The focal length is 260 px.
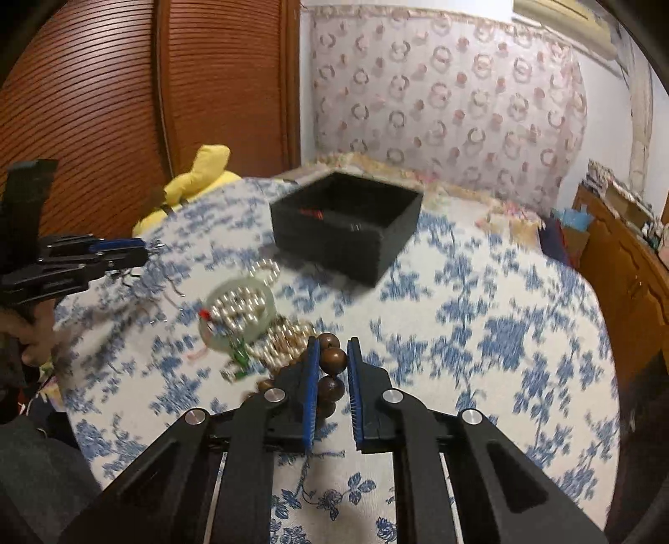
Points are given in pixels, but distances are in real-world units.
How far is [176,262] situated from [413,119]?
6.731 ft

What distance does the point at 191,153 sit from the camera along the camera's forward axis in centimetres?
79.0

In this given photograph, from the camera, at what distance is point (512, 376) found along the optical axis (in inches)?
6.49

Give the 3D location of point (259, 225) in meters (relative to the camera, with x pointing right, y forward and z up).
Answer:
(-0.100, 0.336, 0.077)

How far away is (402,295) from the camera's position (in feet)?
0.775

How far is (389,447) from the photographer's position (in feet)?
0.216

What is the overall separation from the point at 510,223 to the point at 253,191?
1112mm

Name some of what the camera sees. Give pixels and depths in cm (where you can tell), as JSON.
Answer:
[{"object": "open black box", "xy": [347, 226], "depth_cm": 21.8}, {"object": "brown wooden bead bracelet", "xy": [333, 368]}, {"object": "patterned curtain", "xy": [439, 105], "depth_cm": 150.1}, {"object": "brown slatted door", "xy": [105, 105]}]

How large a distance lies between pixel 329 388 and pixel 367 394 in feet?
0.117

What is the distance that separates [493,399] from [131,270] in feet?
1.378

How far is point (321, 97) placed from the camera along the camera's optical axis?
1.850 m

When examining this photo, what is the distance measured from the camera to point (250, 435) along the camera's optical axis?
6.0cm

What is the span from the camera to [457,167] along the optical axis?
1746 millimetres

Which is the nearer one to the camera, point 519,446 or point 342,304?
point 519,446

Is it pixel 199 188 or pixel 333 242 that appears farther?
pixel 199 188

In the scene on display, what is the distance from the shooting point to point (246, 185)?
0.454m

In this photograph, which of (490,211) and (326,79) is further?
(326,79)

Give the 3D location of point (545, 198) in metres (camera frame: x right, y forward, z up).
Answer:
(1.701, 1.455, 0.670)
